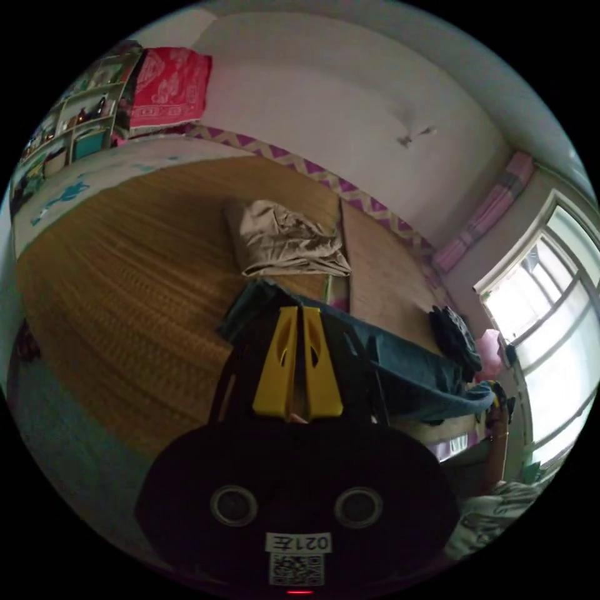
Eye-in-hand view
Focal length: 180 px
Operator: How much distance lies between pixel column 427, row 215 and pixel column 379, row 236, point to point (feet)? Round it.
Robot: 3
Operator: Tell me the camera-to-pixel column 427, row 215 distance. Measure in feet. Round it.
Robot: 6
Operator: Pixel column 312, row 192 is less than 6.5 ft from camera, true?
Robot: Yes
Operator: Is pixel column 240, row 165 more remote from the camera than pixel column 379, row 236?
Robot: No
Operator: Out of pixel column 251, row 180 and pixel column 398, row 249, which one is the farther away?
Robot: pixel column 398, row 249
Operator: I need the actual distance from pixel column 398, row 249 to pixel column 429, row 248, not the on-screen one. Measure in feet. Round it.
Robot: 3
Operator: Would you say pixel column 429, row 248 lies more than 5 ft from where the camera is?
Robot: Yes
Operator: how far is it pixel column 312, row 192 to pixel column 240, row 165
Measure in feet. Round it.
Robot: 2
